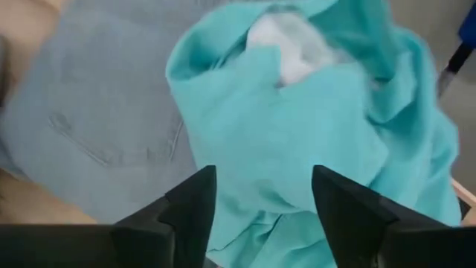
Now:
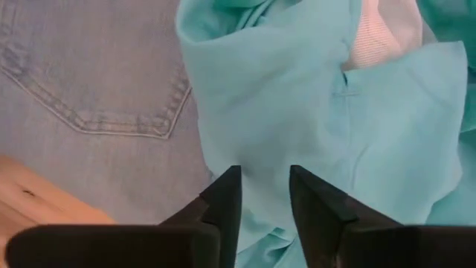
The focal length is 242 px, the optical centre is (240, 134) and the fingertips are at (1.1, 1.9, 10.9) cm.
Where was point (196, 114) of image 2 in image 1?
[188, 136]
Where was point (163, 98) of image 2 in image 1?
[165, 131]
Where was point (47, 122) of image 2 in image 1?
[84, 162]
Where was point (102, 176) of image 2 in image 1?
[123, 197]
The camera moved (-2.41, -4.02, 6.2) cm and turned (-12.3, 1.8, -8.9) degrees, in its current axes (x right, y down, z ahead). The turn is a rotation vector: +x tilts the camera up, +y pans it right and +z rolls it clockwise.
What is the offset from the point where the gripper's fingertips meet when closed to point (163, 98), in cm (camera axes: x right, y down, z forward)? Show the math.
Match in image 1: (165, 131)
Lens distortion: small
With the camera's turn undone = (165, 131) rotated by (12.3, -1.8, 8.9) degrees = (160, 65)
Parallax in y = 65 − 98 = -33 px
Pixels from centre = 65 − 134 = -69 px
Depth = (focal length × move down − pixels from centre × move ahead) ÷ parallax = (242 × (-4.02) − (-69) × 6.2) ÷ (-33) = (-972.84 − (-427.8)) ÷ (-33) = -545.04 ÷ (-33) = 16.5 cm
Right of the camera = (x − centre x) × depth ÷ focal length = (163 − 240) × 16.5 ÷ 242 = -5.2 cm
Down from the camera = (y − centre y) × depth ÷ focal length = (98 − 134) × 16.5 ÷ 242 = -2.5 cm
From the fingertips = (right, down, depth) − fingertips = (-5.2, -2.5, 16.5) − (1.1, 1.9, 10.9) = (-6.3, -4.4, 5.6) cm
Between the fingers? no
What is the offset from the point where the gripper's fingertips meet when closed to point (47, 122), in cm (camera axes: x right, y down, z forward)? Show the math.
Match in image 1: (84, 162)
Lens distortion: small
With the camera's turn undone = (84, 162) rotated by (12.3, -1.8, 8.9) degrees = (73, 84)
Parallax in y = 84 − 122 = -38 px
Pixels from centre = 84 − 134 = -50 px
Depth = (focal length × move down − pixels from centre × move ahead) ÷ parallax = (242 × (-4.02) − (-50) × 6.2) ÷ (-38) = (-972.84 − (-310)) ÷ (-38) = -662.84 ÷ (-38) = 17.4 cm
Right of the camera ≈ -14.1 cm
Down from the camera ≈ -0.9 cm
From the fingertips = (right, down, depth) − fingertips = (-14.1, -0.9, 17.4) − (1.1, 1.9, 10.9) = (-15.2, -2.8, 6.5) cm
Between the fingers? no
